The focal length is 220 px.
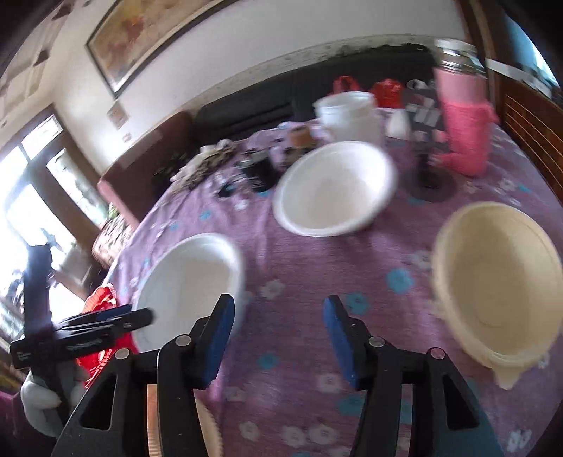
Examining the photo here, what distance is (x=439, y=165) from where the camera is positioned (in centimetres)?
23.6

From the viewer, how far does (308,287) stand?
0.209 meters

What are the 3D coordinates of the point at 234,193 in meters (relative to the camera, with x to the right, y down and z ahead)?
(-0.081, -0.093, 0.392)

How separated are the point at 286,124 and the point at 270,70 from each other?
45.08 inches

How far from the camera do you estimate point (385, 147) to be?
0.911 feet

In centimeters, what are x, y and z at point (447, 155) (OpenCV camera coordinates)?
(23.5, -12.1, 21.4)

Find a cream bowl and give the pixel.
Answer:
(500, 281)

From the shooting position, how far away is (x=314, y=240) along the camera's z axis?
24.1 centimetres

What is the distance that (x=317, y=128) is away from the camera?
41.5 centimetres

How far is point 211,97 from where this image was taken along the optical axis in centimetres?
142.9

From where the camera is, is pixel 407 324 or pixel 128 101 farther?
pixel 128 101

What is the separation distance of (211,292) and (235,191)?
0.725 feet

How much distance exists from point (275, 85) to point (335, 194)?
4.219 ft

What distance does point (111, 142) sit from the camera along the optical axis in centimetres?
194.4

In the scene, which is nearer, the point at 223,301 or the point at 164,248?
the point at 223,301

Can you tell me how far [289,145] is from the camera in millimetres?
319

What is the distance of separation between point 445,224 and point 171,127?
1.832 m

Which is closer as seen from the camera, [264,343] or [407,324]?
[407,324]
